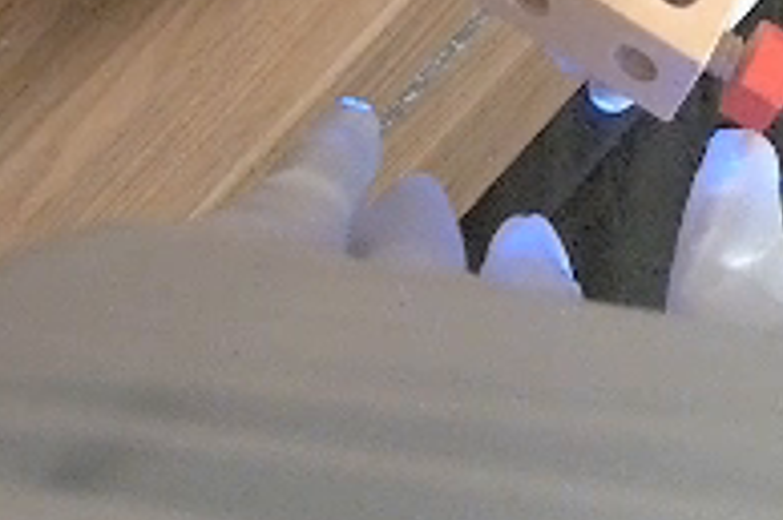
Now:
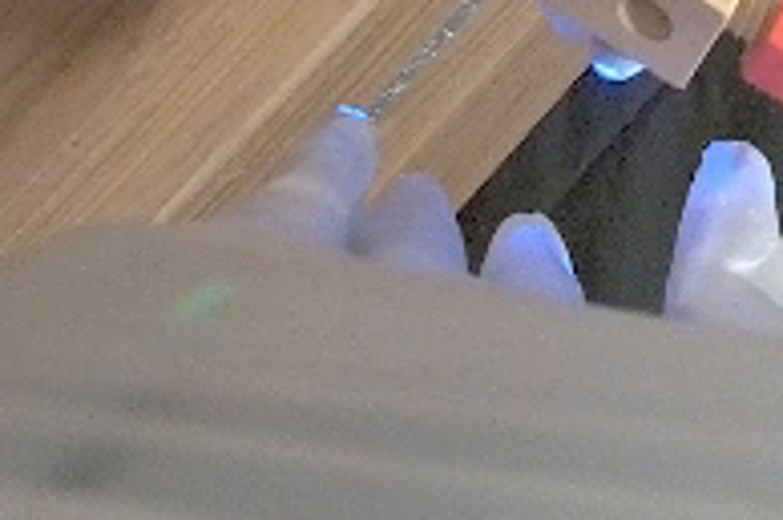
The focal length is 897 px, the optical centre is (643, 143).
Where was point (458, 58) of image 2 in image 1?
[468, 67]
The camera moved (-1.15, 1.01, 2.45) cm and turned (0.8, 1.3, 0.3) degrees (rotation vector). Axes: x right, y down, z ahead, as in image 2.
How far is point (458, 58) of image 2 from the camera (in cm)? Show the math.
Match in image 1: (468, 67)
Lens distortion: small
With the camera's turn undone = (468, 67) rotated by (-0.8, -1.3, -0.3) degrees = (447, 80)
Parallax in y = 80 - 58 = 22 px
Pixels from centre = 80 - 143 = -63 px
Depth = (focal length · move down - pixels from centre · move ahead) / parallax = (897 · 1.01 - (-63) · 2.45) / 22 = (905.97 - (-154.35)) / 22 = 1060.32 / 22 = 48.2 cm
